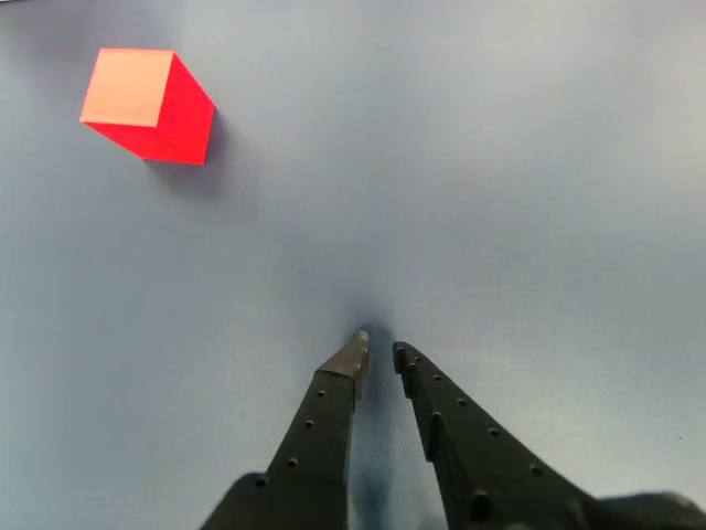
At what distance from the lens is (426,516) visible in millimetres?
126

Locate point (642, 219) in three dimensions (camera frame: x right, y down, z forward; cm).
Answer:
(15.7, -2.4, 14.1)

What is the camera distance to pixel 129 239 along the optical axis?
0.15 metres

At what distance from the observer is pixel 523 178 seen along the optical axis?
146mm

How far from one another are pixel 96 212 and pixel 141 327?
7.1cm

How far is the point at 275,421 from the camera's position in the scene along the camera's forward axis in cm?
13.6

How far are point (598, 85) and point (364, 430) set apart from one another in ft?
0.74

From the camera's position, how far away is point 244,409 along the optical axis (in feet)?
0.45

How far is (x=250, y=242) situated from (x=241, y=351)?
57mm

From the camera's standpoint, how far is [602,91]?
150 millimetres

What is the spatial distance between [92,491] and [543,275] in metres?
0.26

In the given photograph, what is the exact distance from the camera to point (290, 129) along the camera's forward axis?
0.15 metres

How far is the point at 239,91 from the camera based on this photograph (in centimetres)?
15.7

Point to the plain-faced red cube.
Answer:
[149,104]

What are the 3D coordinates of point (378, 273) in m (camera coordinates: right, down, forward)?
(0.018, 0.005, 0.143)
